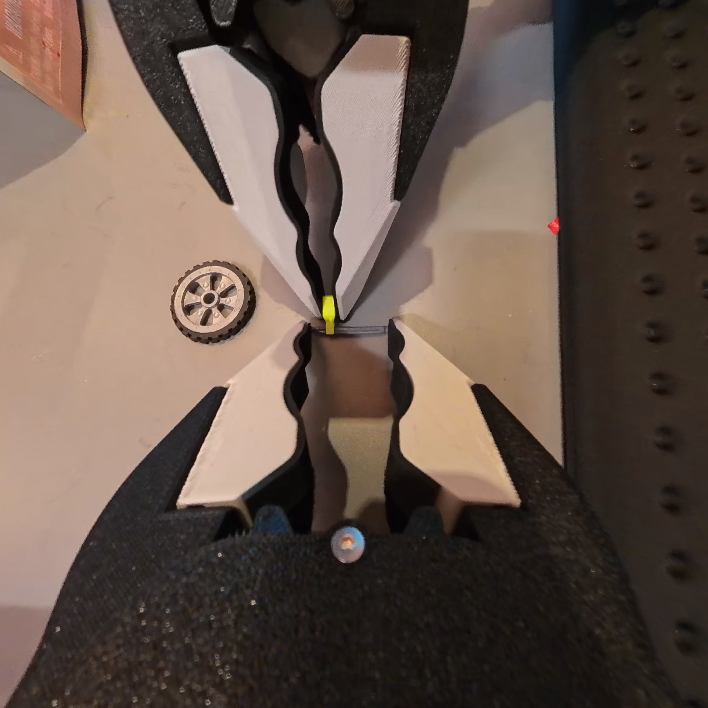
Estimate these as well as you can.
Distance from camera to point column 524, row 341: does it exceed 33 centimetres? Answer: no
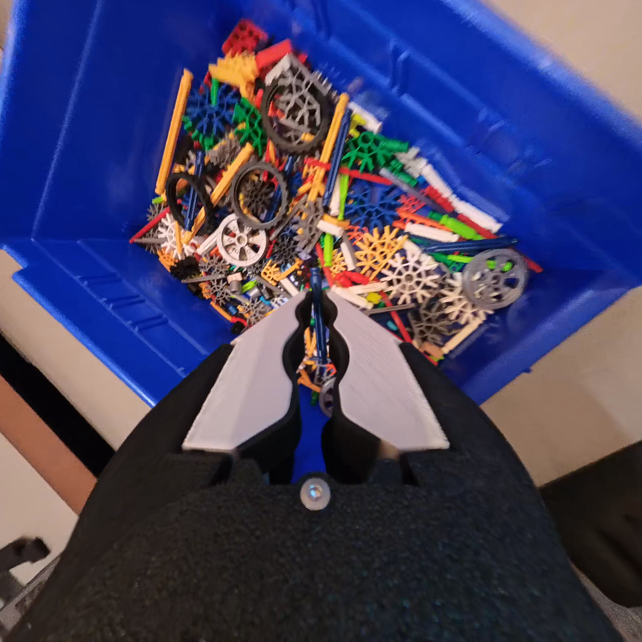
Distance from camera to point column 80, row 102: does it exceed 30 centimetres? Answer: no
